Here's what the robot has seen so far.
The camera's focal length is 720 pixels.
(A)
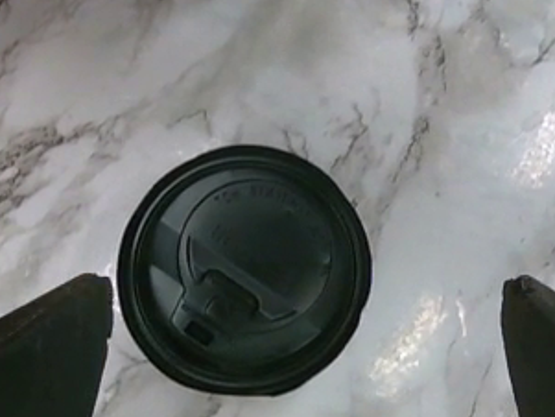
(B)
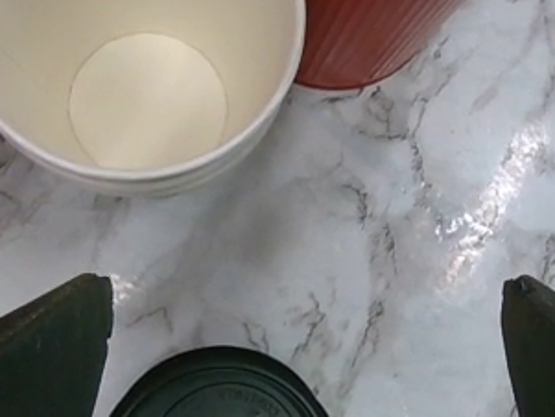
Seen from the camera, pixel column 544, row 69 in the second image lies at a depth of 35.1 centimetres.
